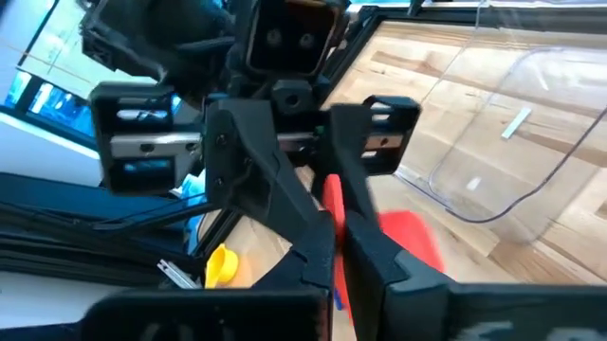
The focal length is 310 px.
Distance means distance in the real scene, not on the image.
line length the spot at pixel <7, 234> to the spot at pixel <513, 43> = 124.1 inches
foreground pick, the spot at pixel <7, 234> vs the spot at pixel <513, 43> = the spot at pixel <513, 43>
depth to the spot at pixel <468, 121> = 16.4 inches
